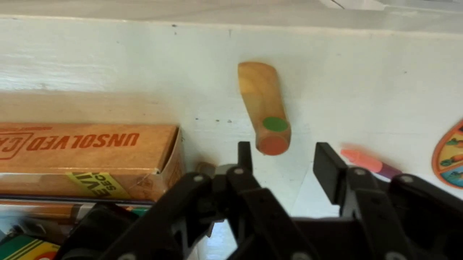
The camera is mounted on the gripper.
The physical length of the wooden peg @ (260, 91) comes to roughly 63 millimeters.
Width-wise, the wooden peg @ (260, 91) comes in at 23 millimeters.
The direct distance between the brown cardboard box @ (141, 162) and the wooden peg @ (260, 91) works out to 89 millimeters.
